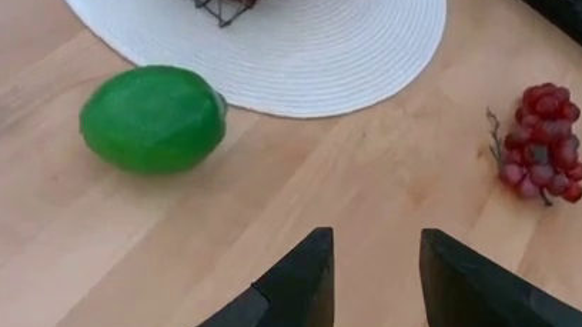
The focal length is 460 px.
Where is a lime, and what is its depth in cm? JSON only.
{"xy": [153, 113], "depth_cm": 26.9}
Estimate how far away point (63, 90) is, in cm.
31.7
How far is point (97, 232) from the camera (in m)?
0.287
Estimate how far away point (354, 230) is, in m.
0.340
